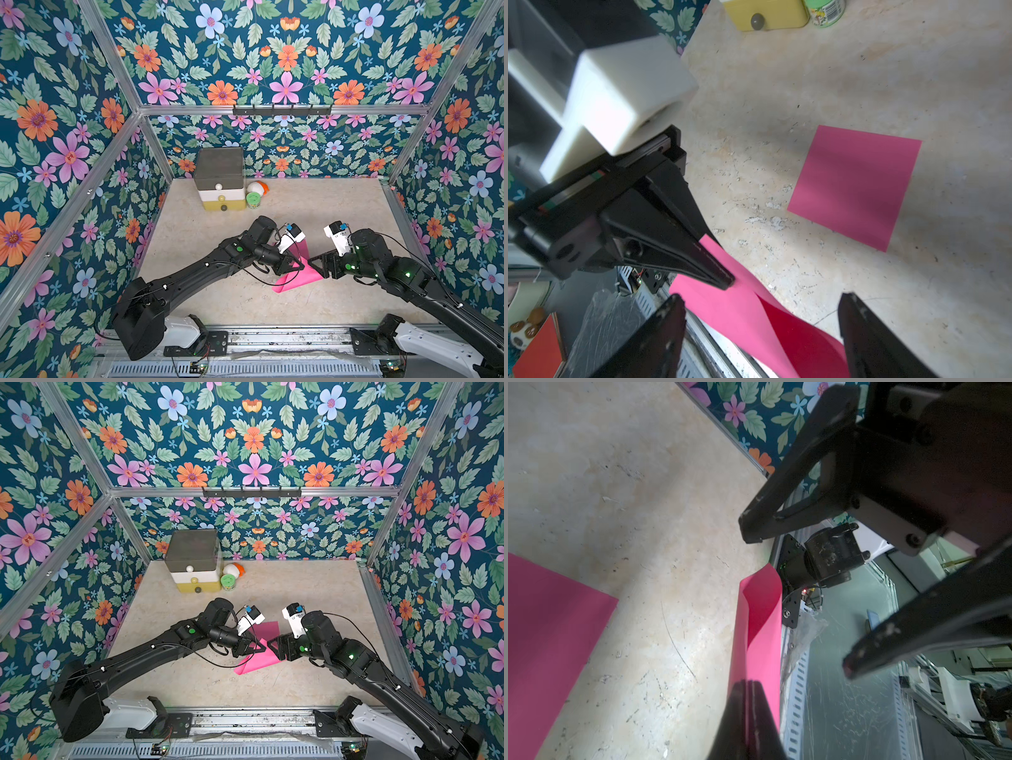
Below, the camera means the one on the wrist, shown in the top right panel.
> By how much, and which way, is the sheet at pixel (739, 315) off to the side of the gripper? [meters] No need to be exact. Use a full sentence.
The sideways correction needed to align the end effector with the sheet at pixel (739, 315) is 0.01 meters to the left.
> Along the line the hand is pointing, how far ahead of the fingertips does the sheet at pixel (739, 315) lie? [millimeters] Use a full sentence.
The along-axis distance from the fingertips to the sheet at pixel (739, 315) works out to 17 millimeters.
